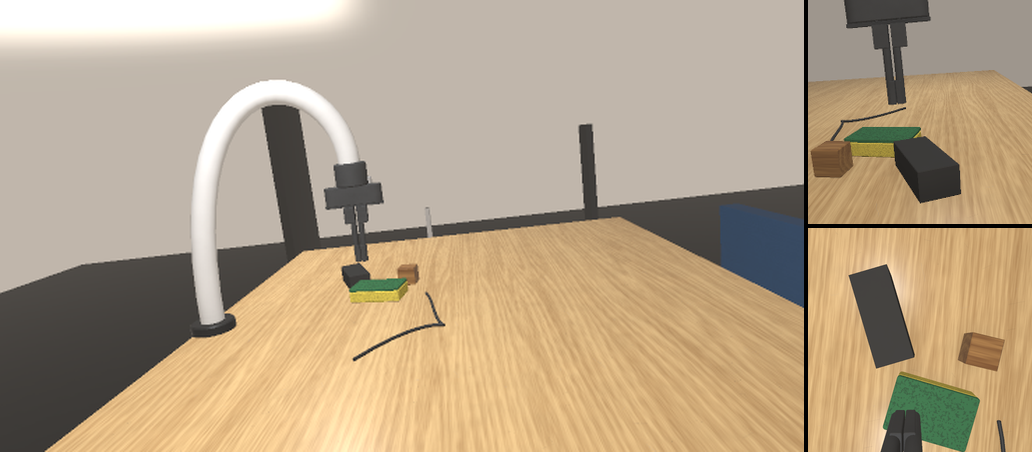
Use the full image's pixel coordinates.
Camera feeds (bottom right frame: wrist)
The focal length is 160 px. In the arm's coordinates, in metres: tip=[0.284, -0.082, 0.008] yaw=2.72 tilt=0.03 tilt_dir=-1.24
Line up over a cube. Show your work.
Cube: at (981, 350)
Spot straight below the gripper: (908, 400)
Gap right in the image ≈ 0.092 m
Gap up in the image ≈ 0.065 m
Image right, in the arm's axes = (cos(yaw), sin(yaw)) = (cos(2.72), sin(2.72)) = (-0.912, 0.409)
Image up, in the arm's axes = (-sin(yaw), cos(yaw)) = (-0.409, -0.912)
Move = gap right × image right + gap up × image up = 0.092 × (-0.912, 0.409) + 0.065 × (-0.409, -0.912) = (-0.110, -0.022) m
New position = tip + move = (0.284, -0.082) + (-0.110, -0.022) = (0.174, -0.104) m
Distance to move = √((-0.110)² + (-0.022)²) = 0.112 m
Lined up before moving (within 0.02 m)? 0.112 ≥ 0.02, so no
